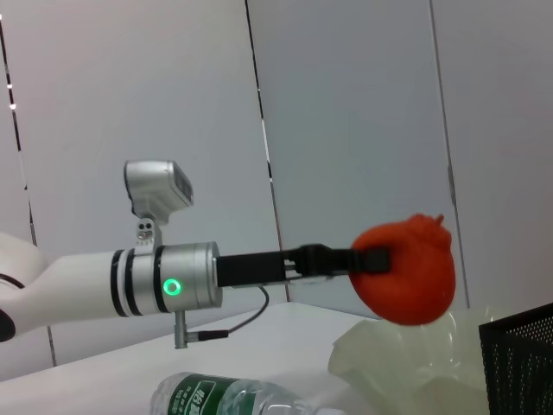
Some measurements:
Query: Find the real distance, not the image one, between the spot at pixel column 493, row 290 and the spot at pixel column 437, row 36. Measure in m. Roughly is fine. Just the number.
Result: 0.30
Query: Check the photo: how much farther is the spot at pixel column 345, row 292 than the spot at pixel column 209, row 364? Measure in m. Roughly is fine. Just the number.
Result: 0.15
Query: Tell me if the spot at pixel column 305, row 327 is nearer to the camera than 1 meter. Return a boolean.
Result: True
Query: Say whether the spot at pixel column 123, row 47 is located less than 1 meter from the camera that shot this. Return a boolean.
Result: True
